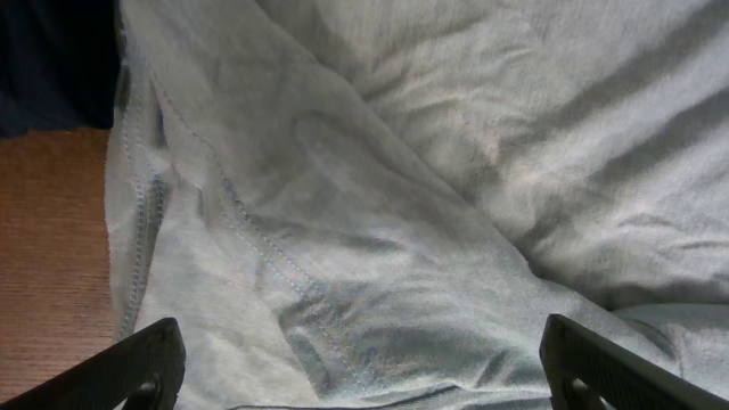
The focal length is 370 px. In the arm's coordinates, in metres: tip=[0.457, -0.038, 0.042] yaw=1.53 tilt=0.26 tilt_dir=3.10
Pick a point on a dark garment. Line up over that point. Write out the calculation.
Dark garment: pixel (59, 57)
Going straight down, the gripper lands at: (362, 275)
Offset right in the picture ≈ -0.084 m
Offset up in the picture ≈ 0.071 m
Picture right, in the arm's axes = (cos(yaw), sin(yaw)) = (cos(1.53), sin(1.53)) = (0.041, 0.999)
Picture up, in the arm's axes = (-sin(yaw), cos(yaw)) = (-0.999, 0.041)
Move = offset right · picture right + offset up · picture up = -0.084 · (0.041, 0.999) + 0.071 · (-0.999, 0.041) = (-0.074, -0.081) m
New position = tip + move = (0.457, -0.038) + (-0.074, -0.081) = (0.383, -0.119) m
Length of the move = √((-0.074)² + (-0.081)²) = 0.110 m
Lined up already (within 0.02 m)? 0.110 ≥ 0.02, so no
